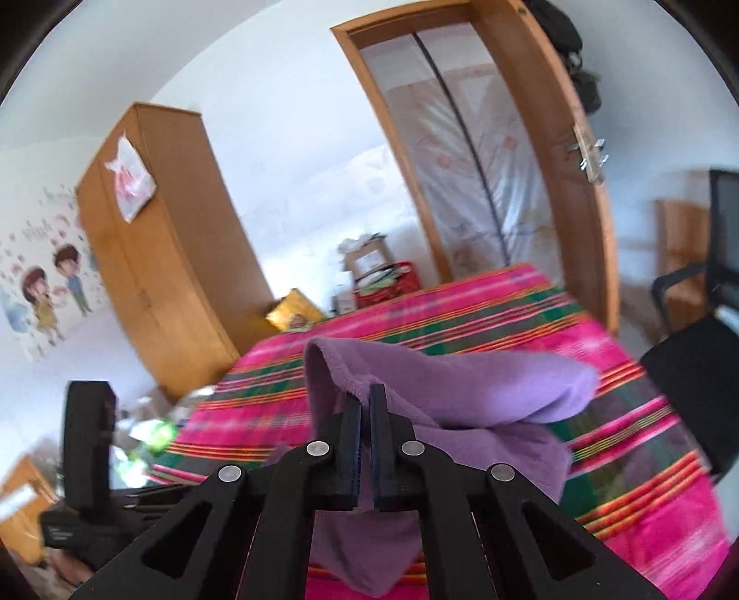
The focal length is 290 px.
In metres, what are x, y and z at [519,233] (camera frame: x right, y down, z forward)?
(0.933, -0.524, 1.541)

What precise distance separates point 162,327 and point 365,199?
125.7 centimetres

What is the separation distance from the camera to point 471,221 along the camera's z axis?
5.126ft

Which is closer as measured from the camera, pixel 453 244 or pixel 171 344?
pixel 171 344

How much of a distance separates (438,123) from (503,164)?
1.476ft

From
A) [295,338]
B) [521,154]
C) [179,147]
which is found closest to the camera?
[295,338]

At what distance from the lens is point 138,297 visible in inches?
45.75

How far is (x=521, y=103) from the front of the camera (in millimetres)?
1096

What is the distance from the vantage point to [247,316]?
4.598ft

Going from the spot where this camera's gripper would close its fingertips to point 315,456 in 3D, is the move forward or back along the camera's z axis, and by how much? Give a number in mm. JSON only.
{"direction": "back", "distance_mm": 56}

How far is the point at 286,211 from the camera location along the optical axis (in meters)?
1.45

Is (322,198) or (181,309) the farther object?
(322,198)

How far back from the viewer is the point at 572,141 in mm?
589

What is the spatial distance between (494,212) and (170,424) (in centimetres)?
189.1

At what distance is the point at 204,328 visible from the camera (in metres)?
1.18

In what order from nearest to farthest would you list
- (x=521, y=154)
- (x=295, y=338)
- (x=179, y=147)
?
(x=295, y=338) → (x=179, y=147) → (x=521, y=154)

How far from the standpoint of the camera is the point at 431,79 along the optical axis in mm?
1211

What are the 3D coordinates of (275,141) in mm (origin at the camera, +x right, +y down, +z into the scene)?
(-510, -955, 1266)

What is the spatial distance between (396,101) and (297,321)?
1.42 metres

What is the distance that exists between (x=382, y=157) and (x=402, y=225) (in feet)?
1.20

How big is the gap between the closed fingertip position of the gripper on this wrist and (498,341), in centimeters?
34.8

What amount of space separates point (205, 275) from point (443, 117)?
153.7 centimetres

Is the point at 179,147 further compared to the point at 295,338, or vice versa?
the point at 179,147

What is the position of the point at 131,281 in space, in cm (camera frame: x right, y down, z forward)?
(-127.5, -19.5, 112.3)

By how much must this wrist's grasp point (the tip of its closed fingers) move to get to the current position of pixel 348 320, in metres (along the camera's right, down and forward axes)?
(-0.054, -0.029, 0.603)

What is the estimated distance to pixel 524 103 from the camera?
41.11 inches

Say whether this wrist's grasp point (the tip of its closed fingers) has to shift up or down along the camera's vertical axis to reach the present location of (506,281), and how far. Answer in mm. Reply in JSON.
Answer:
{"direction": "up", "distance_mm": 117}
